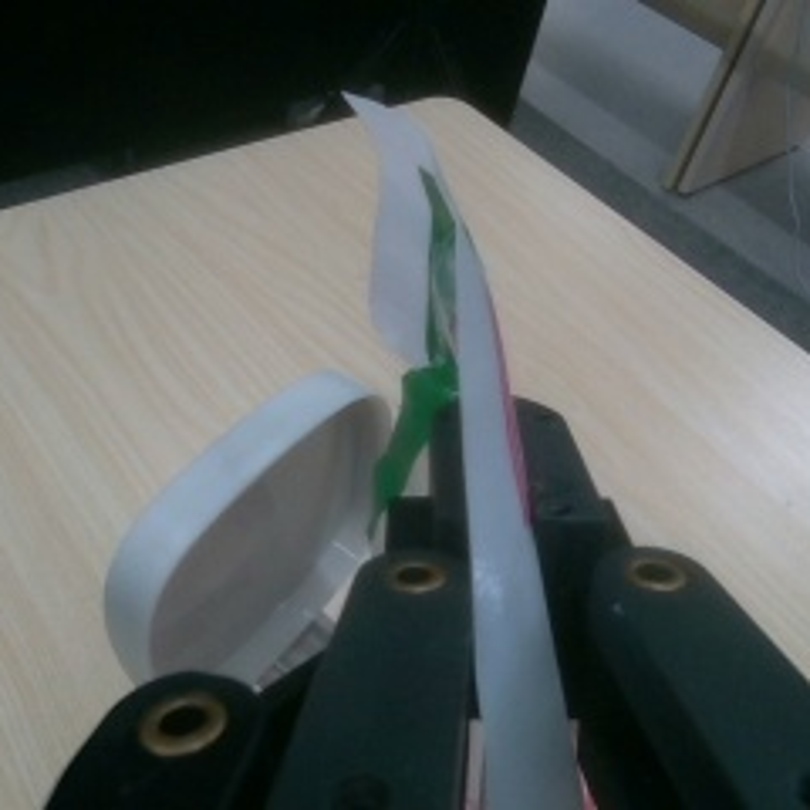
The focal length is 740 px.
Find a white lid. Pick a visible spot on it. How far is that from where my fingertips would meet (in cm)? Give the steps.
Where the fingertips would meet: at (478, 448), depth ≈ 11.2 cm
White lid: at (204, 615), depth ≈ 15.2 cm
Forward = object depth - fingertip depth = 15.2 - 11.2 = 4.0 cm
Right of the fingertips ≈ -5.4 cm
Down from the fingertips ≈ 3.7 cm
Straight-line distance = √(forward² + right² + down²) = √(4.0² + (-5.4)² + 3.7²) = 7.7 cm
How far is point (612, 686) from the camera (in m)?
0.062
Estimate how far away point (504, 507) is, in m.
0.081
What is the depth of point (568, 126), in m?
1.883
